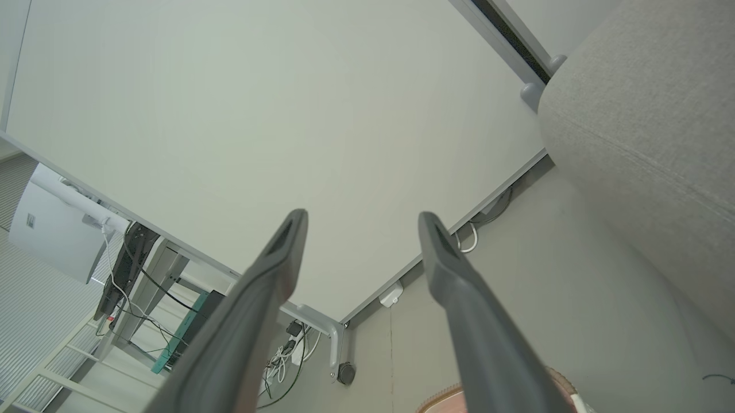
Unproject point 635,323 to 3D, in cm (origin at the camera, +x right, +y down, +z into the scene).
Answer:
(43.1, 19.0, 42.4)

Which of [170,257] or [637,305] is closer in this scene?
[637,305]

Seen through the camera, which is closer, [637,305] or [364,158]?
[637,305]

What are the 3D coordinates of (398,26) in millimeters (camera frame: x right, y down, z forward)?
(71, -376, 587)

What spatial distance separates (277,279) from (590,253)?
67.5 cm

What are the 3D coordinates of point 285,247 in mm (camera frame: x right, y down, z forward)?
(-24, 13, 85)

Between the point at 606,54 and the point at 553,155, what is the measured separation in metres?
0.143

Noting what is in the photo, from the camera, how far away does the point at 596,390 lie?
415mm

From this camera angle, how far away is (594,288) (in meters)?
0.506

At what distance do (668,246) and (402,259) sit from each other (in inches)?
27.73

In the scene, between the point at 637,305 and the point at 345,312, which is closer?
the point at 637,305

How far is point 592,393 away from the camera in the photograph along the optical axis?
1.371 feet

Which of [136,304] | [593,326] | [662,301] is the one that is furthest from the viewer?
[136,304]

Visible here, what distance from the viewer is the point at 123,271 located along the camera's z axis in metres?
1.060

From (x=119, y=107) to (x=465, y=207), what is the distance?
94.2 centimetres

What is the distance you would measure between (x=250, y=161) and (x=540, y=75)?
0.742 meters

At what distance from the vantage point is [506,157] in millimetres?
725

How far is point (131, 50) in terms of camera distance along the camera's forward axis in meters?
0.610

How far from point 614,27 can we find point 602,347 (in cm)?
47.6

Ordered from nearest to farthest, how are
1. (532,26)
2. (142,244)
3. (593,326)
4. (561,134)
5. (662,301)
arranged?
(561,134), (662,301), (593,326), (532,26), (142,244)

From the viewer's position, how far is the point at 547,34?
1.921 ft

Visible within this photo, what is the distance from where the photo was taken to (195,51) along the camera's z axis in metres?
0.614

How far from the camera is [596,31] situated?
36.5 cm
